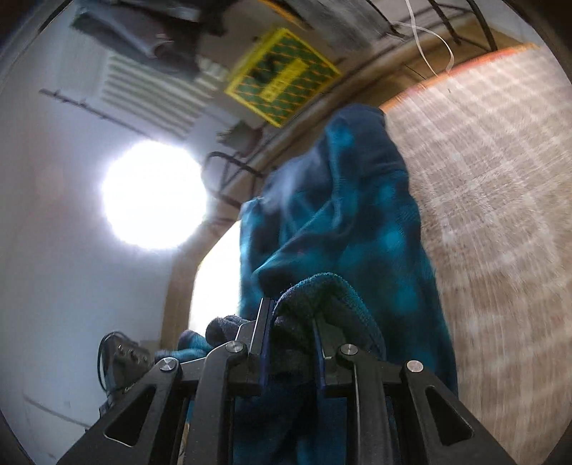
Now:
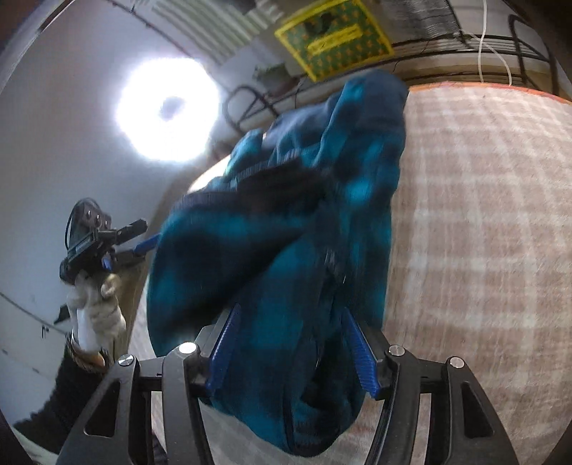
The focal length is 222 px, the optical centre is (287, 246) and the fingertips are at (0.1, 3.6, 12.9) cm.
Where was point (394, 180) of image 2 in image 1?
[418, 215]
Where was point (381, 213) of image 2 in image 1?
[418, 251]
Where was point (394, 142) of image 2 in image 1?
[401, 177]
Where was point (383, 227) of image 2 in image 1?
[424, 263]
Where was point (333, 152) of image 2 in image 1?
[351, 207]
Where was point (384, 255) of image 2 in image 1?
[436, 288]
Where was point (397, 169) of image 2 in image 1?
[414, 203]
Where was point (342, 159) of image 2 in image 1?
[362, 211]
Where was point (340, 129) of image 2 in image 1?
[348, 181]
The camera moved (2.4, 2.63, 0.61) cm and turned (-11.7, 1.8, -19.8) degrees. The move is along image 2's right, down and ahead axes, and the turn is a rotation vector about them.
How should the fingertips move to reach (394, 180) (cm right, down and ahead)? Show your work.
Same point in image 1: (418, 215)
Lens distortion: too large to triangulate
Depth by eye ≈ 14.3 cm
Right of the camera ≈ 7.8 cm
Down from the camera ≈ -4.9 cm
Offset = (right, down, depth) - fingertips = (7.8, -4.9, 14.3) - (0.1, 3.6, 12.9) = (7.7, -8.5, 1.4) cm
Between the fingers? no
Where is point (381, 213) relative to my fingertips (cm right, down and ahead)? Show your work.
Same point in image 1: (418, 251)
Lens distortion: too large to triangulate
Depth by eye ≈ 13.5 cm
Right of the camera ≈ 6.2 cm
Down from the camera ≈ -2.2 cm
Offset = (right, down, depth) - fingertips = (6.2, -2.2, 13.5) - (0.1, 3.6, 12.9) = (6.1, -5.8, 0.6) cm
Between the fingers? no
